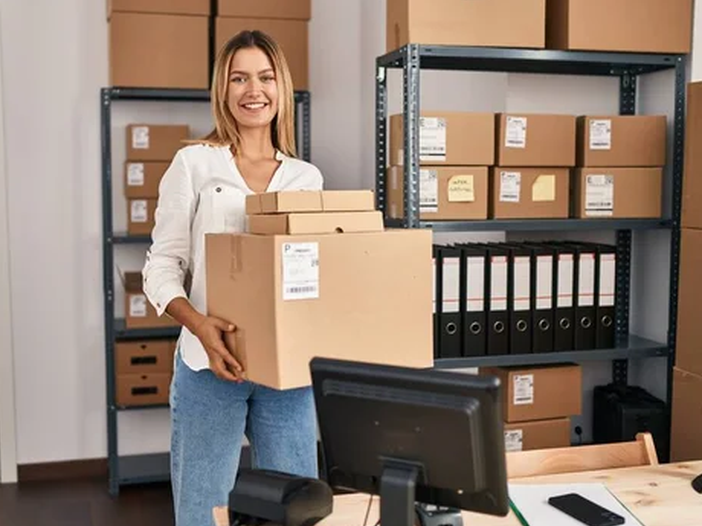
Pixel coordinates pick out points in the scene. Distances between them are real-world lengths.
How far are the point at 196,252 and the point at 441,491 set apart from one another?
2.98 feet

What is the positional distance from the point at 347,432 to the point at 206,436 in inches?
27.6

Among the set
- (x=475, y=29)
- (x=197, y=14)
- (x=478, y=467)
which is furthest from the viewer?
(x=197, y=14)

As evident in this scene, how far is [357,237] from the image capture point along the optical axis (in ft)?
5.41

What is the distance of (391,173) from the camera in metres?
2.75

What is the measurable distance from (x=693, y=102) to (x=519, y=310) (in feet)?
2.64

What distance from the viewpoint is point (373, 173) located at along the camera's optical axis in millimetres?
3978

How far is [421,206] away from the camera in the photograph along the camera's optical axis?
262 cm

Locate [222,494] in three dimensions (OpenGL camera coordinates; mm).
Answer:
(-284, -511, -1896)

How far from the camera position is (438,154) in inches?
103

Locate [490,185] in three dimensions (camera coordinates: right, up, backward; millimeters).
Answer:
(435, 243, -2714)

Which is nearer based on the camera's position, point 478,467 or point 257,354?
point 478,467

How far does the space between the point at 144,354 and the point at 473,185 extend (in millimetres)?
1643

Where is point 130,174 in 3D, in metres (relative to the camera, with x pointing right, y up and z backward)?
(-0.90, 0.36, -3.49)

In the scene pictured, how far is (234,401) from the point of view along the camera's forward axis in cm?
187

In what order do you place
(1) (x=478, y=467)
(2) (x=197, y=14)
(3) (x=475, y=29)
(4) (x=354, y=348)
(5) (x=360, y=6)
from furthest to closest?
(5) (x=360, y=6)
(2) (x=197, y=14)
(3) (x=475, y=29)
(4) (x=354, y=348)
(1) (x=478, y=467)

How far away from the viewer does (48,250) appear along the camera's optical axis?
12.4 feet

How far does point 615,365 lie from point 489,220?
2.72 ft

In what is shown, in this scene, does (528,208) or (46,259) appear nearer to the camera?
(528,208)

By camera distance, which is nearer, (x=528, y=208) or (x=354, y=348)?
(x=354, y=348)

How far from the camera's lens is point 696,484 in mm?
1597

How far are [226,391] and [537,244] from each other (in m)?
1.40

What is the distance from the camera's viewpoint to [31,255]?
375cm
